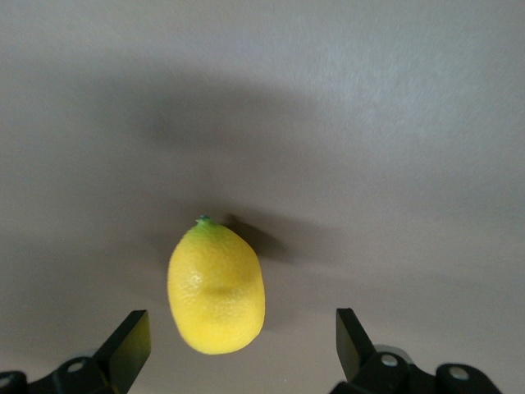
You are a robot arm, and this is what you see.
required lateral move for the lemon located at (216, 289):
left
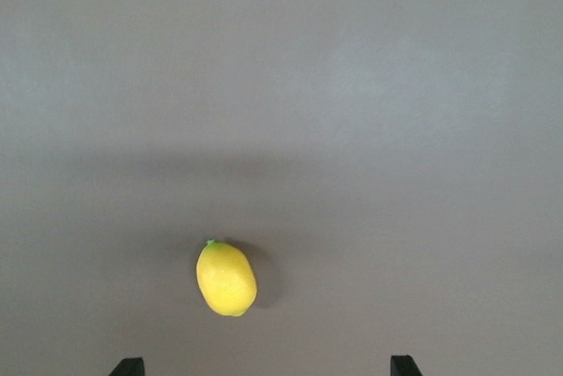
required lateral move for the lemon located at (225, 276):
left
